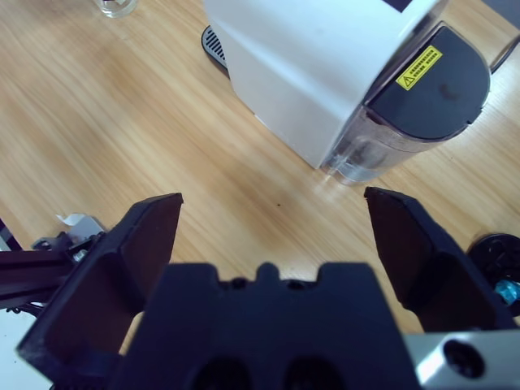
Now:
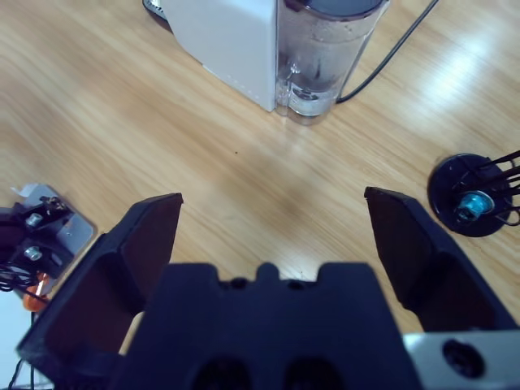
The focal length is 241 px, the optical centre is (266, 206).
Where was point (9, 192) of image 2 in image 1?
[54, 219]
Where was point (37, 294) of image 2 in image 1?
hidden
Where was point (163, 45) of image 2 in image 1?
[217, 90]
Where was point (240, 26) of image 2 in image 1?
[311, 110]
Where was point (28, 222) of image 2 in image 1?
[76, 258]
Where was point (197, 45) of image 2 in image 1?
[255, 102]
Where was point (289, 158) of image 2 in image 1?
[330, 217]
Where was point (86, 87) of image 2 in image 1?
[139, 123]
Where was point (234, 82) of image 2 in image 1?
[285, 138]
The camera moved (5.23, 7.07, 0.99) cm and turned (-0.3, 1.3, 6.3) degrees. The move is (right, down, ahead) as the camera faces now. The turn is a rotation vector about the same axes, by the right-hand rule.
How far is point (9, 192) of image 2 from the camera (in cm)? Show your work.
Match in image 1: (54, 219)
Lens distortion: too large to triangulate
Depth ≈ 33.2 cm
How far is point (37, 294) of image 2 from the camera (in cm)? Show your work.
Match in image 1: hidden, so can't triangulate
Depth ≈ 29.3 cm
